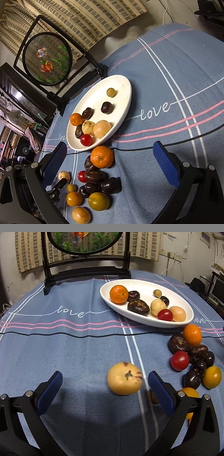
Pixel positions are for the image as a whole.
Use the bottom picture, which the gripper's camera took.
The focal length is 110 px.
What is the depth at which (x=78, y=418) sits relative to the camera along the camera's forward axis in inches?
3.69

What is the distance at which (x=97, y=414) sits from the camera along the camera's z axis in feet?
0.328

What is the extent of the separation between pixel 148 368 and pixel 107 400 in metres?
0.075

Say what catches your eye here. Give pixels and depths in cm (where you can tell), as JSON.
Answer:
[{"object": "black stand", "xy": [85, 268], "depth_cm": 34.8}, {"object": "pale yellow fruit", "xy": [124, 378], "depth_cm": 10.6}, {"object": "thin black cable", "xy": [70, 335]}, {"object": "white oval dish", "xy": [110, 288]}, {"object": "red tomato", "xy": [165, 315], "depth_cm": 17.6}]

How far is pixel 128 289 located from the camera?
306 millimetres

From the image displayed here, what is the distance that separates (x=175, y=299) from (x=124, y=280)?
0.183 meters

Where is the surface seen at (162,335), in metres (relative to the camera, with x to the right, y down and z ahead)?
(0.098, -0.016, 0.190)

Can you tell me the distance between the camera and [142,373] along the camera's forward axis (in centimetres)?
14.2

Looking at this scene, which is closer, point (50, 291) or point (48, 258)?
point (50, 291)

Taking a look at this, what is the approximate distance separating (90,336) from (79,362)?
0.054 meters

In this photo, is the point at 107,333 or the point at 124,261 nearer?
the point at 107,333

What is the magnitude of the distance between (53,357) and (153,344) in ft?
0.547

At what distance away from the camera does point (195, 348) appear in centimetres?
13.3

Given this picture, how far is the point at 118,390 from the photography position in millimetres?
106

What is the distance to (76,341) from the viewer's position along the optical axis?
0.168m

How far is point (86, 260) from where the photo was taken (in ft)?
1.035

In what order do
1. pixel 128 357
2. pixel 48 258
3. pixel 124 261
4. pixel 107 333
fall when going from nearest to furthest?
1. pixel 128 357
2. pixel 107 333
3. pixel 124 261
4. pixel 48 258

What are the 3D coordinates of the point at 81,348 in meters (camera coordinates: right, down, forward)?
(-0.047, 0.007, 0.160)
